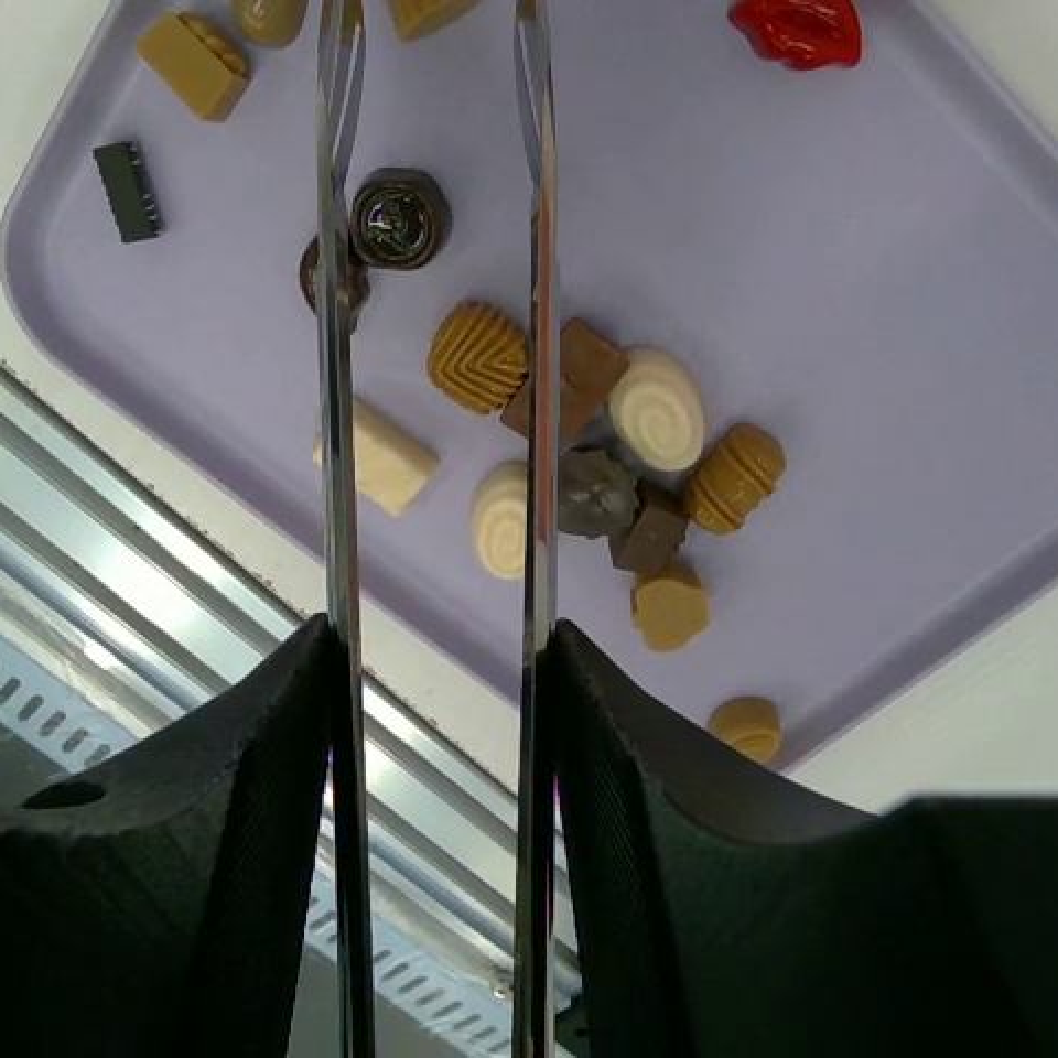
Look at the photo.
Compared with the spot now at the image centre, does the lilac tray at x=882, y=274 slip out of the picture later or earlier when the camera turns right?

later

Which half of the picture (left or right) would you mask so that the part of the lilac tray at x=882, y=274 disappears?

right

